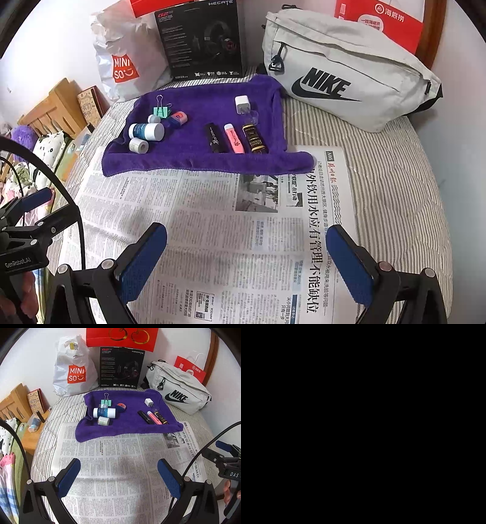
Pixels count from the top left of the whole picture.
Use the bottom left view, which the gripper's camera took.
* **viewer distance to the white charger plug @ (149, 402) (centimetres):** 37.0
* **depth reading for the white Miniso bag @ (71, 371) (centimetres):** 29.4
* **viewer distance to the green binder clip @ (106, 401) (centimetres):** 35.7
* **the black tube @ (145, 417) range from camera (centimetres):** 33.1
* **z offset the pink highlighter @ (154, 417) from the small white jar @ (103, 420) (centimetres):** 4.9
